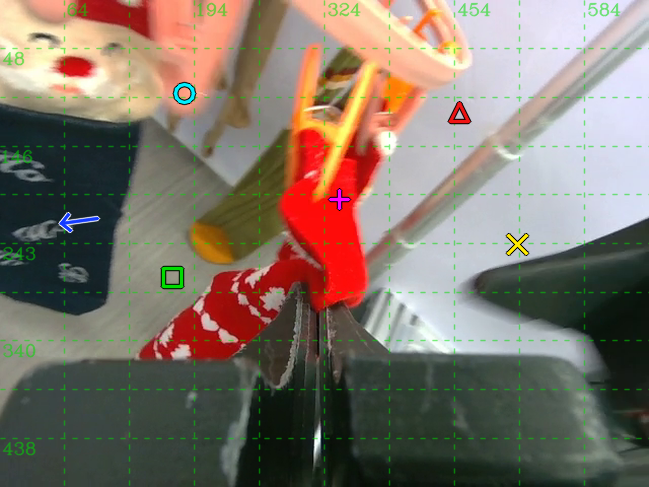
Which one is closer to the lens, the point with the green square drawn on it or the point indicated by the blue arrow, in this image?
the point indicated by the blue arrow

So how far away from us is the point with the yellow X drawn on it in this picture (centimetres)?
52.7 centimeters

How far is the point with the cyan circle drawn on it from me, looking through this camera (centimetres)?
15.6 centimeters

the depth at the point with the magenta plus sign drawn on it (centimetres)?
12.7 centimeters

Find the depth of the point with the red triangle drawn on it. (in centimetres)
46.2 centimeters

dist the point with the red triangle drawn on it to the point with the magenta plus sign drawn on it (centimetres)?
39.3 centimeters

